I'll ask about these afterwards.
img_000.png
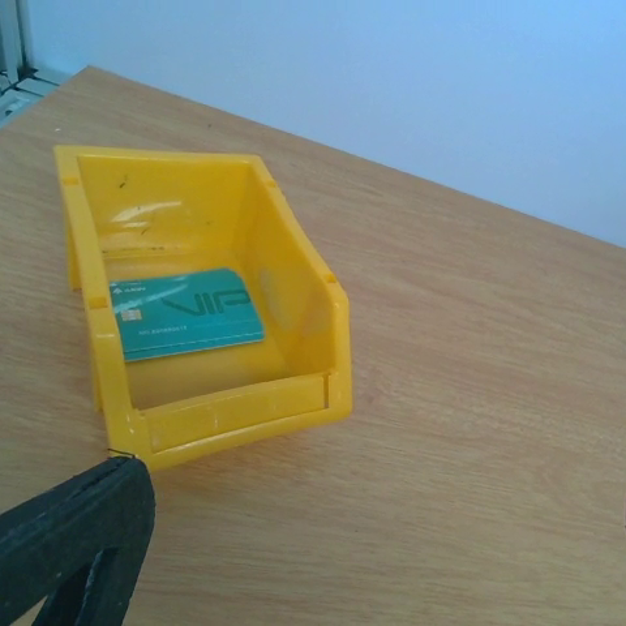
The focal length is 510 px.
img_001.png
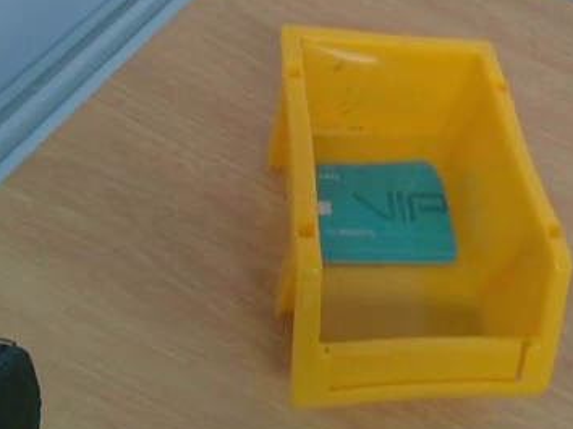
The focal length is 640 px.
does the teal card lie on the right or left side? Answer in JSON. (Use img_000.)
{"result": "left"}
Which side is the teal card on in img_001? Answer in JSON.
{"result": "right"}
